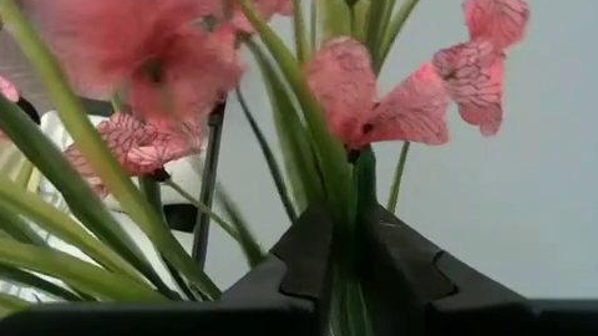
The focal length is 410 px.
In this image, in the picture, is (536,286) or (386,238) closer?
(386,238)

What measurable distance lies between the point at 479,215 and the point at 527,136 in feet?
0.283

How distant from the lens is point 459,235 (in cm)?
34.3

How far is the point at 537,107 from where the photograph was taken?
14.14 inches

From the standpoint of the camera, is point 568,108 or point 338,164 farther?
point 568,108

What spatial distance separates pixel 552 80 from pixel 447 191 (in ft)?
0.473

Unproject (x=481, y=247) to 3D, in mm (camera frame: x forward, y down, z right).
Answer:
(332, 66, 152)

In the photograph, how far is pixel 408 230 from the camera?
0.083 meters

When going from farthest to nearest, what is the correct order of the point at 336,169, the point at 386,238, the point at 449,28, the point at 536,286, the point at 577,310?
the point at 449,28
the point at 536,286
the point at 336,169
the point at 386,238
the point at 577,310

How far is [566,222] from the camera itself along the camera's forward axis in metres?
0.313

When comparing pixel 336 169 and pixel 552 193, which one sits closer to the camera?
pixel 336 169

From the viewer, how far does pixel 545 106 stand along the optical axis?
0.357m

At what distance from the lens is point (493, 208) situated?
1.114 ft

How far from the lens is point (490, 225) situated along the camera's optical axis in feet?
1.101

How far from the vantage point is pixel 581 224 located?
30.8cm

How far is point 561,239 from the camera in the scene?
30.9cm

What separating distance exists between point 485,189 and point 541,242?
0.197 feet

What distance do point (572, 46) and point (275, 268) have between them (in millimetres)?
422

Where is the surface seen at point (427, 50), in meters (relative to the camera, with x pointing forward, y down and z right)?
(0.435, -0.131, 0.143)

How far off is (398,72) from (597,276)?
26.2cm

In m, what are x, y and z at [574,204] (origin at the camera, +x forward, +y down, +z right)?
(0.315, 0.029, 0.221)

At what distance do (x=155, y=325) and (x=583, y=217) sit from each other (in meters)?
0.363

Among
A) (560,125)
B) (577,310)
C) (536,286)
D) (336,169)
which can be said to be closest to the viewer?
(577,310)
